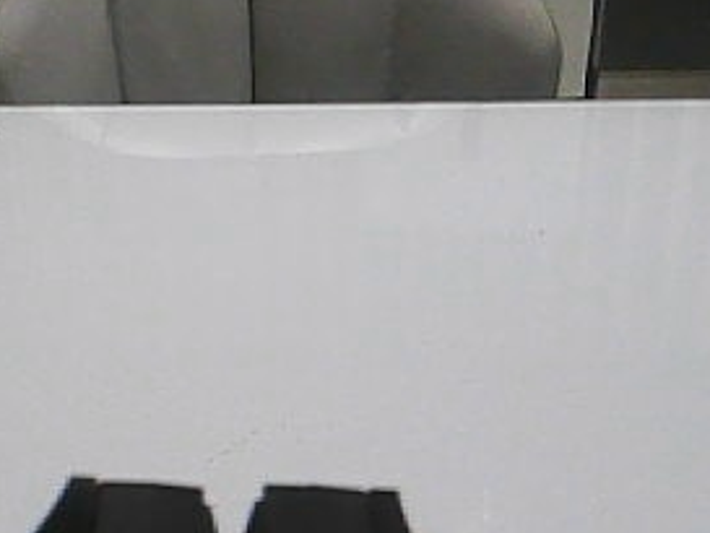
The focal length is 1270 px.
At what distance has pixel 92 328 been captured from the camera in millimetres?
572

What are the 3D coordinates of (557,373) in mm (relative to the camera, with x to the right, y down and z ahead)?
(84, 44, 539)

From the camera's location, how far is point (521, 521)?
438 mm

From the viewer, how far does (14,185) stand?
74.6 cm

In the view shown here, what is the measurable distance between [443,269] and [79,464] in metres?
0.237

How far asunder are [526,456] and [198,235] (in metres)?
0.262

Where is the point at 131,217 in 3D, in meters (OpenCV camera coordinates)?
(-0.125, -0.028, 0.703)

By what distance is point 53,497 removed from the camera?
444 mm

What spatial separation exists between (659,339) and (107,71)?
2.197 feet

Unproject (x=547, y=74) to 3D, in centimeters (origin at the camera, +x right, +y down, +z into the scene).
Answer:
(15.7, -15.8, 107.5)

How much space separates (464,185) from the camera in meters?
0.749

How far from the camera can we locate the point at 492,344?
22.10 inches

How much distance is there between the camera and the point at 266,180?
758mm

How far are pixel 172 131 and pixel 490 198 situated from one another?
0.235 metres

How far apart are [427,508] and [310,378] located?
4.08 inches

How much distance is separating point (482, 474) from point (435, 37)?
0.708m

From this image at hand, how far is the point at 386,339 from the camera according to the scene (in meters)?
0.565

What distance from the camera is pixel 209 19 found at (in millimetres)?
1150
